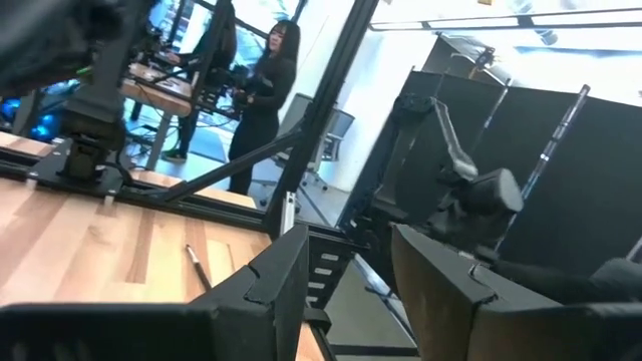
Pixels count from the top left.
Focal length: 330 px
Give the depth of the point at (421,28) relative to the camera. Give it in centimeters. 330.4 centimeters
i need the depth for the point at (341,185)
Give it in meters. 3.876 meters
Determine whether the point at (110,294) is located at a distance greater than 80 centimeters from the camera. No
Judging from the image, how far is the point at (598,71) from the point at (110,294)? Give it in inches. 159.1 inches
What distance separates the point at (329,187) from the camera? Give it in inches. 153.8 inches
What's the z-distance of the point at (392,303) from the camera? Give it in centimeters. 239.0 centimeters
